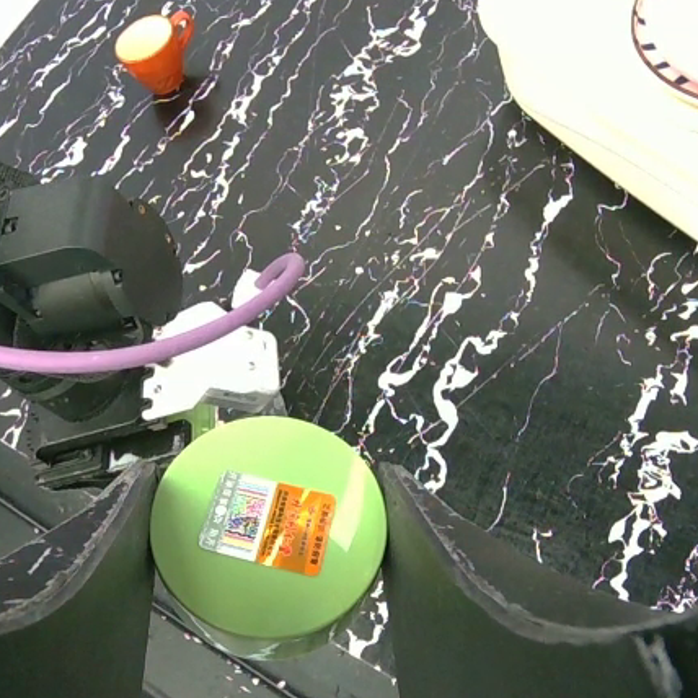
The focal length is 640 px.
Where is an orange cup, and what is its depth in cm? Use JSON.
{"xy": [150, 46], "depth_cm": 62.3}
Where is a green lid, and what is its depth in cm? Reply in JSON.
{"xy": [266, 587], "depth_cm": 12.1}
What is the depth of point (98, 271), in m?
0.251
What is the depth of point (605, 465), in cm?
39.9
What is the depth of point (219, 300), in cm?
54.0
